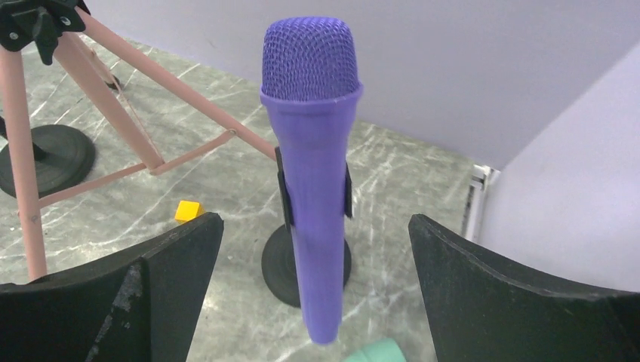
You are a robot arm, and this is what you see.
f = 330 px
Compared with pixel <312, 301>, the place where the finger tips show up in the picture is higher.
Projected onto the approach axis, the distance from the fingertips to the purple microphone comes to 3.9cm.
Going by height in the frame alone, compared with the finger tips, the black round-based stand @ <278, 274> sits lower.
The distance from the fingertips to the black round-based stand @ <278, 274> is 25.8cm.
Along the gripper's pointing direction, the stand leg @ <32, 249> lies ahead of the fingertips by 5.7cm.
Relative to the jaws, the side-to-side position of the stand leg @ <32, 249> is 26.0cm to the left.
